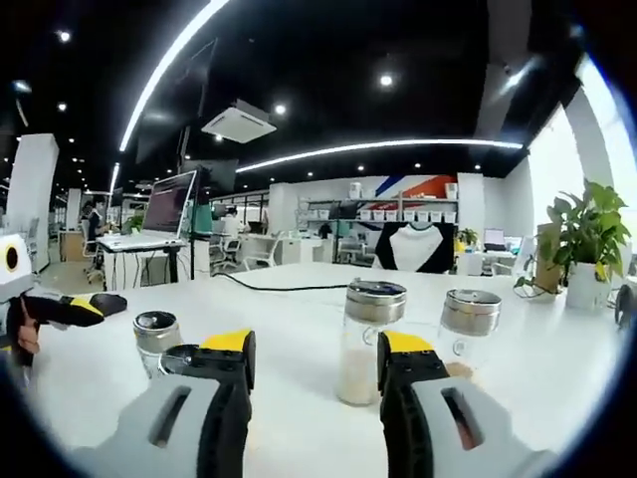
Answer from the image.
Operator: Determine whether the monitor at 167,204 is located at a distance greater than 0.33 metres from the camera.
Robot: yes
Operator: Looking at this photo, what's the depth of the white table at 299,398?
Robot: 0.17 metres
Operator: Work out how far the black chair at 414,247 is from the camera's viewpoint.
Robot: 1.03 metres
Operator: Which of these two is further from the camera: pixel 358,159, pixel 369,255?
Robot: pixel 358,159
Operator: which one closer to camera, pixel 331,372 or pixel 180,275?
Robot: pixel 331,372
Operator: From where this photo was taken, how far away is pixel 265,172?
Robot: 5.33 metres
